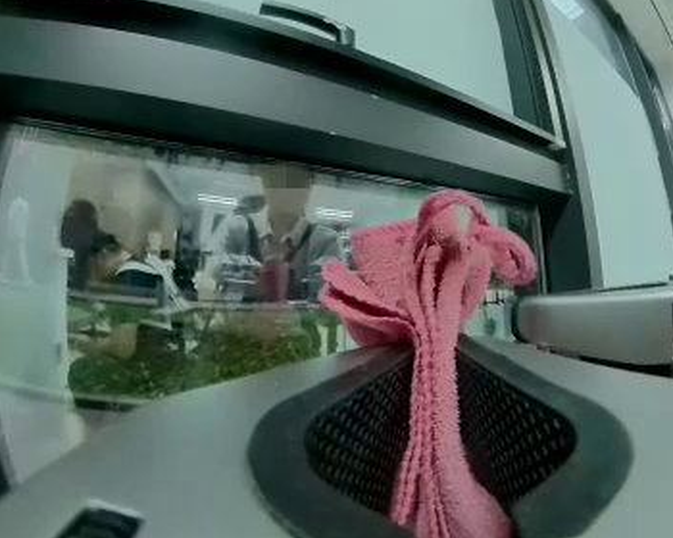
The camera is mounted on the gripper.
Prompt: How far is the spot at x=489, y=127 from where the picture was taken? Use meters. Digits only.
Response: 0.330

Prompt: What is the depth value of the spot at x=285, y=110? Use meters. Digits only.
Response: 0.243

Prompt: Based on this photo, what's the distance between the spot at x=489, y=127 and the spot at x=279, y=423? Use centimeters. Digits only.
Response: 41.3

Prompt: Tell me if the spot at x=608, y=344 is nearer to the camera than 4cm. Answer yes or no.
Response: no

